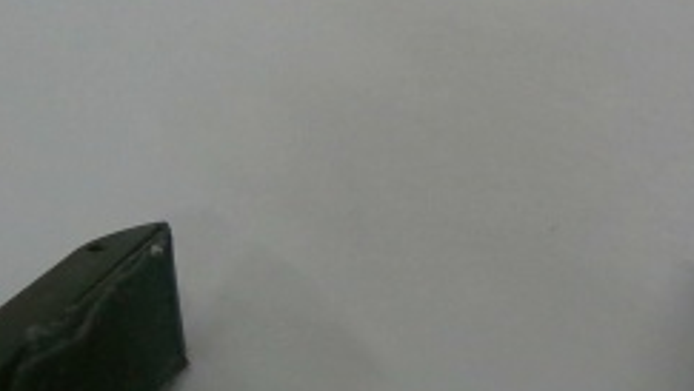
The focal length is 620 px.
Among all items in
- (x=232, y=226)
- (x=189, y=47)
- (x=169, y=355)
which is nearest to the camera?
(x=169, y=355)

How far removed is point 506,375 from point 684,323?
31 millimetres

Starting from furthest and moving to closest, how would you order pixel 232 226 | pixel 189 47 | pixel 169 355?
pixel 189 47 → pixel 232 226 → pixel 169 355

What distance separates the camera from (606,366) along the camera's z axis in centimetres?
9.4

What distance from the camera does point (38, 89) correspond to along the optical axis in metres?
0.131

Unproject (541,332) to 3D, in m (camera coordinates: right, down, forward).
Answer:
(0.032, 0.022, 0.098)

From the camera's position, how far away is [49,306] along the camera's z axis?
0.223 feet

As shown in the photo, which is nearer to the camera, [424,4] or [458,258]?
[458,258]

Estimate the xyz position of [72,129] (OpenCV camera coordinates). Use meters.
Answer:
(-0.052, -0.013, 0.126)

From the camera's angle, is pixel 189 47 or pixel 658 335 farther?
pixel 189 47

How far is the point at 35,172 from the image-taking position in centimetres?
12.2

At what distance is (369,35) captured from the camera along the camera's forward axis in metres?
0.131

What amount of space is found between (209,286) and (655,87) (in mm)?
93

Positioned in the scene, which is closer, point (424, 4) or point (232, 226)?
point (232, 226)

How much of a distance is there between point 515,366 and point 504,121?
47mm

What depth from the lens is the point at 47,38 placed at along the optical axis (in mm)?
138

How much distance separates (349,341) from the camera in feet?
0.331

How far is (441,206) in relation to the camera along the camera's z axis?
11.0 centimetres

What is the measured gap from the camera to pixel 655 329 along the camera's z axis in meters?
0.096

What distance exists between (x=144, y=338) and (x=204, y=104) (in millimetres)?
59

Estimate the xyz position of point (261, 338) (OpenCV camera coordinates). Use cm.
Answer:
(-1.4, 2.3, 10.3)

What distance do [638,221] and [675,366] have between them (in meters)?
0.026
